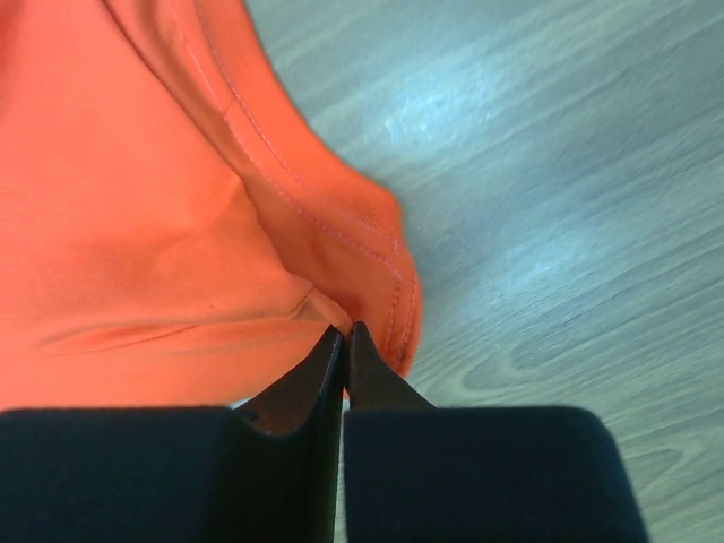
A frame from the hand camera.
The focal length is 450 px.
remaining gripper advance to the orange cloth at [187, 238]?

4.9 centimeters along the approach axis.

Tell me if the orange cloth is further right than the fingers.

No

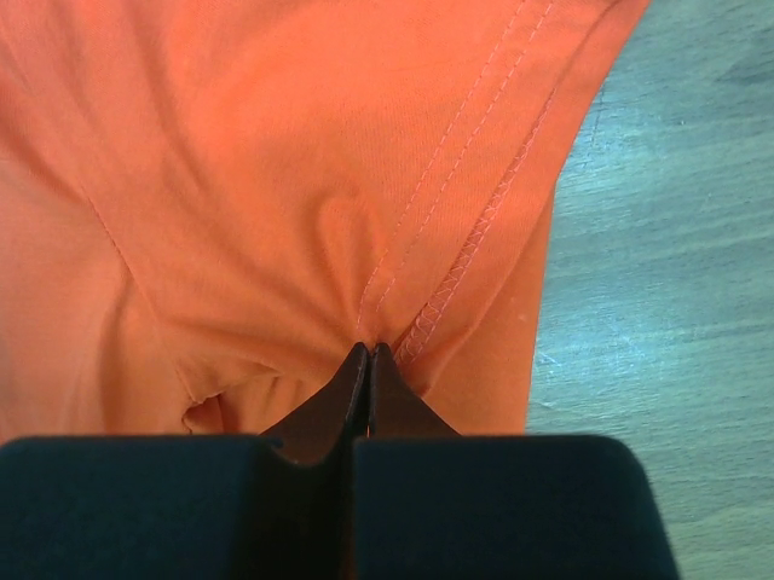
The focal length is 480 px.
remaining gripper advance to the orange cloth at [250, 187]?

3.9 centimeters along the approach axis.

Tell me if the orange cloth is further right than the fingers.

No

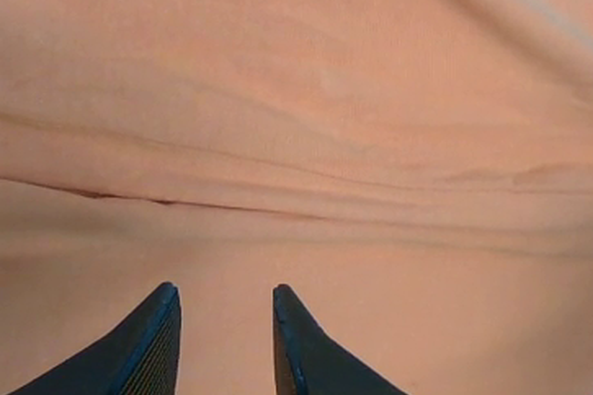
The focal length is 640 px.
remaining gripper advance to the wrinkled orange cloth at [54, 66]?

6.2 centimeters along the approach axis.

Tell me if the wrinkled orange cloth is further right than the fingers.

No

